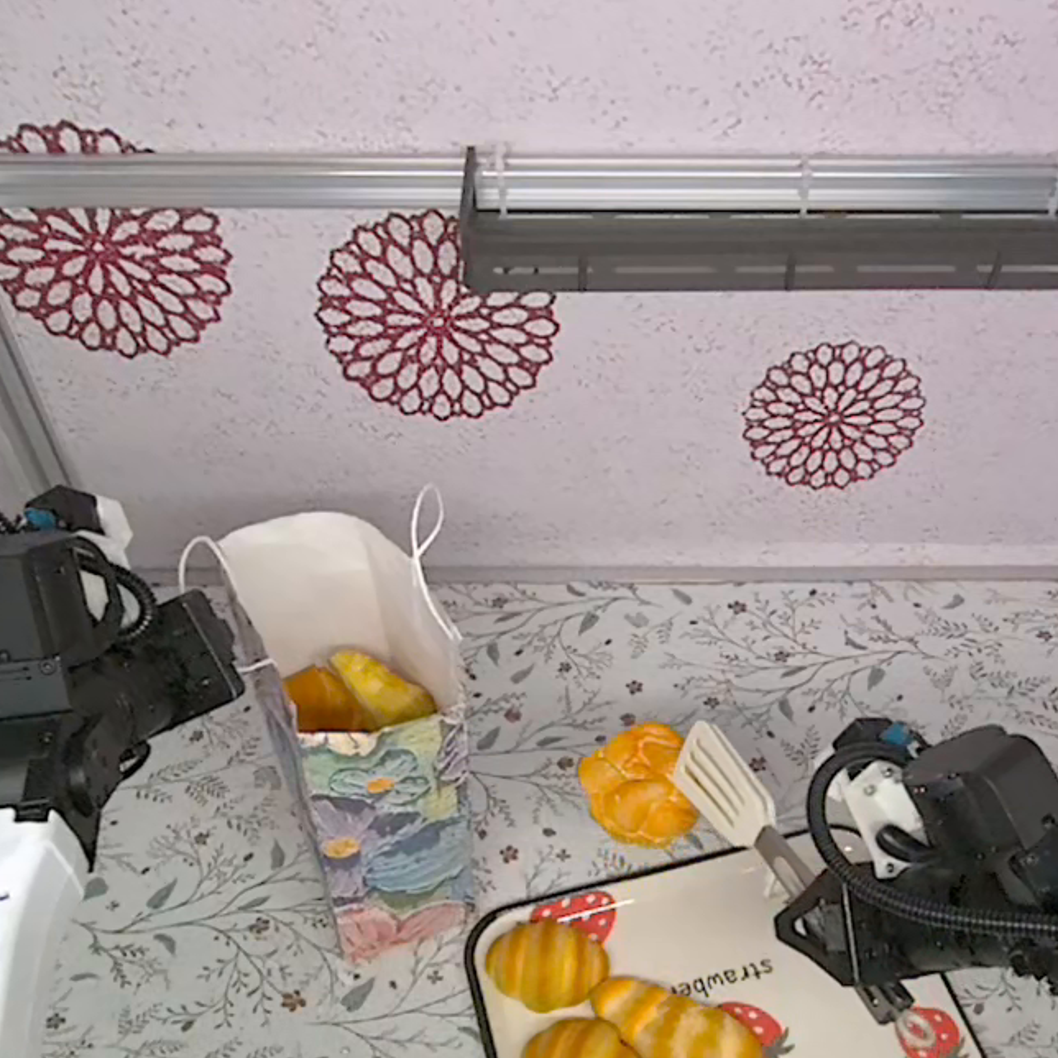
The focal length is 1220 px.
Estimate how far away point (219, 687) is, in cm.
69.5
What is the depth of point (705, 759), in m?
0.818
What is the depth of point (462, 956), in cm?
96.4
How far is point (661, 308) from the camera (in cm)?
105.4
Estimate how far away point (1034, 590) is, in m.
1.243
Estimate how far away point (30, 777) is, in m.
0.527
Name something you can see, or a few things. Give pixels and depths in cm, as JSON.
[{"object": "striped roll", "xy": [699, 1037], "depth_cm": 89.4}, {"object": "striped croissant", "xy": [378, 690], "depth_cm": 95.2}]
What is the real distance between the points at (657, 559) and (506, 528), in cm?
16.0
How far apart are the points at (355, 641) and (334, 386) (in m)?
0.256
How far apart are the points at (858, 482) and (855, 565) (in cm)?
10.1
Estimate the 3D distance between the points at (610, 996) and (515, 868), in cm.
15.5
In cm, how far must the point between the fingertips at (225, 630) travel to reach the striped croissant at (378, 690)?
17.7
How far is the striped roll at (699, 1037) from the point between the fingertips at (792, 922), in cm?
17.6
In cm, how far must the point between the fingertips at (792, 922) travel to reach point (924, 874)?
12.9
